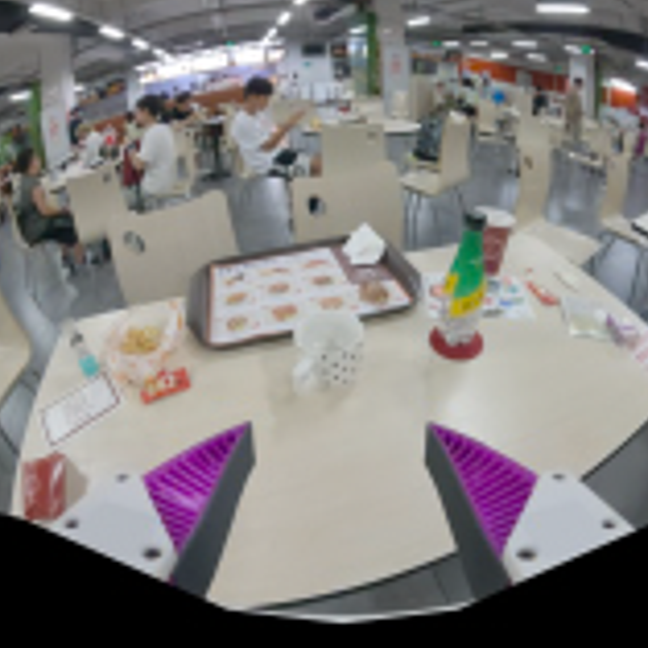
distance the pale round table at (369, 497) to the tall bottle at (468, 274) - 12.2 in.
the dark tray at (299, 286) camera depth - 27.0 in.
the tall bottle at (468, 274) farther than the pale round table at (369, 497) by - 3.4 in.
